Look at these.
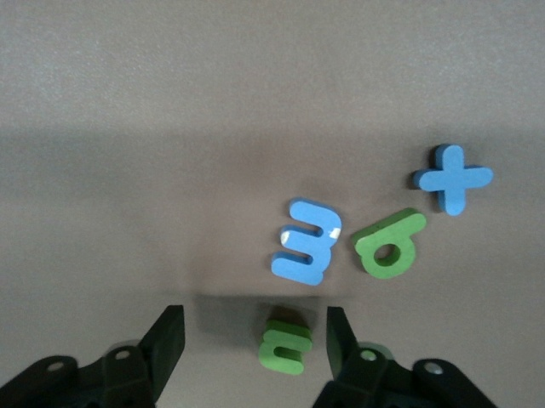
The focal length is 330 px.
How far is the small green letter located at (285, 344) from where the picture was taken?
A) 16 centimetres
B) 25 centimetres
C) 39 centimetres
A
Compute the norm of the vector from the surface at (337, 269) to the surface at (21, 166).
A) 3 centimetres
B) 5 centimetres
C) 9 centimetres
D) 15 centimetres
D
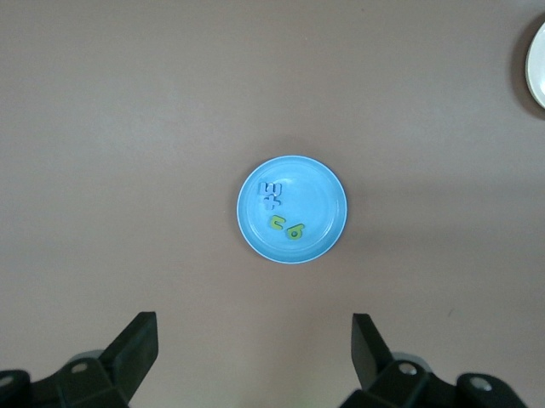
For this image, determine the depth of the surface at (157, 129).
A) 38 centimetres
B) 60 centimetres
B
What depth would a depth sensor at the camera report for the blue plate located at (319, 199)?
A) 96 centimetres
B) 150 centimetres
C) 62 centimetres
C
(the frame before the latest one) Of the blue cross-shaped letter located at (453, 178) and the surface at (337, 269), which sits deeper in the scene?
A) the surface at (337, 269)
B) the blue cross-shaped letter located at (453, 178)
A
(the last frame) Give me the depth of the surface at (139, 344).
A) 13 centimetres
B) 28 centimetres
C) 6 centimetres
A
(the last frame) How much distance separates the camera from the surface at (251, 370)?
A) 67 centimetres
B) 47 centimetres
A
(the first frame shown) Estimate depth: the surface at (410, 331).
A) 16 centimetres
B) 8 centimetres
A
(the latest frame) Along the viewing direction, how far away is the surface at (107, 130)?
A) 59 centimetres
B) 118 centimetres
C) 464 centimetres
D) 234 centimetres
A
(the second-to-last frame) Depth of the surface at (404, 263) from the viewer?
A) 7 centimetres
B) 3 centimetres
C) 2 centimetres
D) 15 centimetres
D
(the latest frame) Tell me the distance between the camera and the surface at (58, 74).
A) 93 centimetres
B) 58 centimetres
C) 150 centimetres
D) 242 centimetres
B
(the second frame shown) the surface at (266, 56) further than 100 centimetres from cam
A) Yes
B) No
B
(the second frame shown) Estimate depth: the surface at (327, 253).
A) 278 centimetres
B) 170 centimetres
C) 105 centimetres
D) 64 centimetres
D
